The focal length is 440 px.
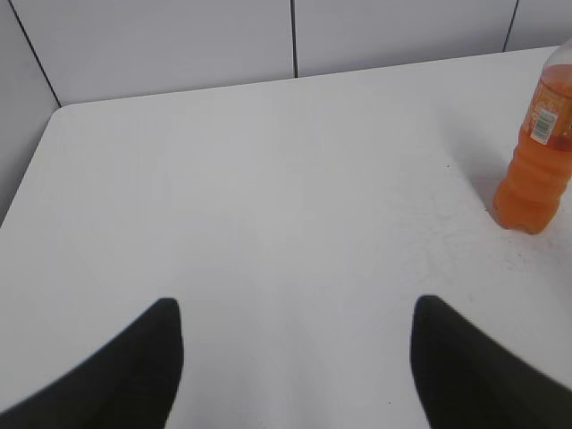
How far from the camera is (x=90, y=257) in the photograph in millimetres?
423

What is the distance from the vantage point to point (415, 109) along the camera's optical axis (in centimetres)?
56.3

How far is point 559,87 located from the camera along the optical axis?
30.9cm

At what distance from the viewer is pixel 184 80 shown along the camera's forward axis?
64.0cm

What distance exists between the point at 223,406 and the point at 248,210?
195 mm

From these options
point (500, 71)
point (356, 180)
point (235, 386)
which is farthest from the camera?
point (500, 71)

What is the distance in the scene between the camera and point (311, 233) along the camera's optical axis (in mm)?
423

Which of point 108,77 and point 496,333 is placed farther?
point 108,77

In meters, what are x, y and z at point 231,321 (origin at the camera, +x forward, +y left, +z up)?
(0.361, 0.044, -0.100)

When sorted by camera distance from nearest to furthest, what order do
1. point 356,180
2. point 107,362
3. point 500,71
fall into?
point 107,362, point 356,180, point 500,71

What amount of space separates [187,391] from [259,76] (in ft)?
1.507

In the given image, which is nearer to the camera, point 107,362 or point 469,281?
point 107,362

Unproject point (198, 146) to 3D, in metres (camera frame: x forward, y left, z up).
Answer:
(0.544, 0.108, 0.067)

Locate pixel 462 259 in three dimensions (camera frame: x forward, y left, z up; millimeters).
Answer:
(388, -155, -52)

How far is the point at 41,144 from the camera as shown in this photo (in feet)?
1.882

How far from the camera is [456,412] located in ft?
0.286

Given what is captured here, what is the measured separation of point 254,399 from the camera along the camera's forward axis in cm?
31.4

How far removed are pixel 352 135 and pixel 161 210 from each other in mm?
240

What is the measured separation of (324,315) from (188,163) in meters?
0.258

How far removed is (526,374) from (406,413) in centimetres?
25.3

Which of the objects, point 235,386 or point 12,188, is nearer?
point 235,386

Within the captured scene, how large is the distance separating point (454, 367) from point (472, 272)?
31.6 centimetres

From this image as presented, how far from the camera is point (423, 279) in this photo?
37.6 centimetres
